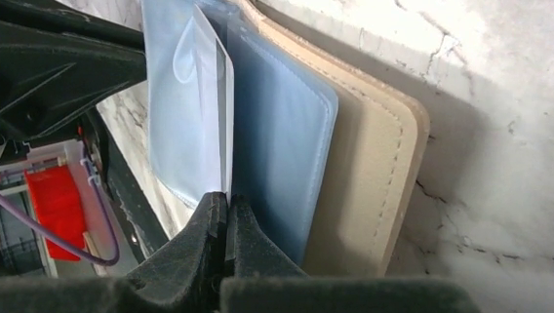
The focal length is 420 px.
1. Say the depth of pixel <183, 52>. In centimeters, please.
Around 16.8 cm
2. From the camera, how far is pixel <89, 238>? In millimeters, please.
Around 795 mm
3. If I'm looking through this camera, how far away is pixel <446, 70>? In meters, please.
Around 0.085 m
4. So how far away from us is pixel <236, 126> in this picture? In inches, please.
Around 5.9 in
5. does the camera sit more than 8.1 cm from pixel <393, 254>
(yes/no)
Yes
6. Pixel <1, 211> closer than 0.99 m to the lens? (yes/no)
No
